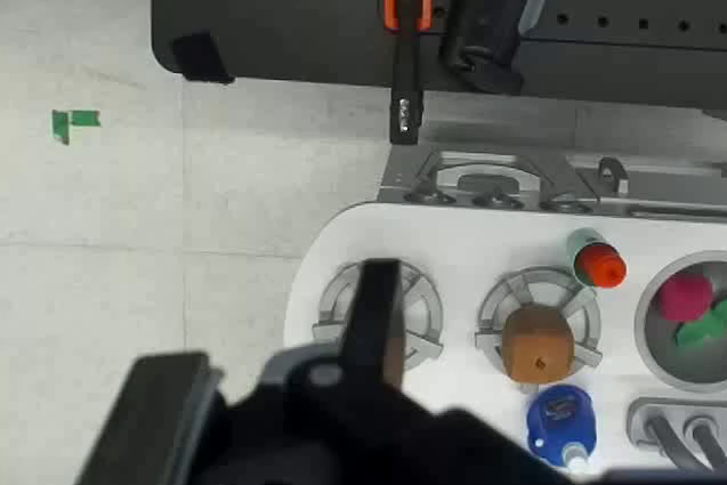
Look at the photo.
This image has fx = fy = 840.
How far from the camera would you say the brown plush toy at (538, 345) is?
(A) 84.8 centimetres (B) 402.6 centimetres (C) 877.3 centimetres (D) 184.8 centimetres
A

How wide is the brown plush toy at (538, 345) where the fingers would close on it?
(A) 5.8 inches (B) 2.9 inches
B

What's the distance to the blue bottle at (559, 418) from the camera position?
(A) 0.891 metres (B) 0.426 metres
A

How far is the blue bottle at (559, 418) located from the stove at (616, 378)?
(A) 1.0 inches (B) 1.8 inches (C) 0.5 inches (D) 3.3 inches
D

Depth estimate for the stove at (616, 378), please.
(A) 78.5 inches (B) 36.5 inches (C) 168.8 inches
B

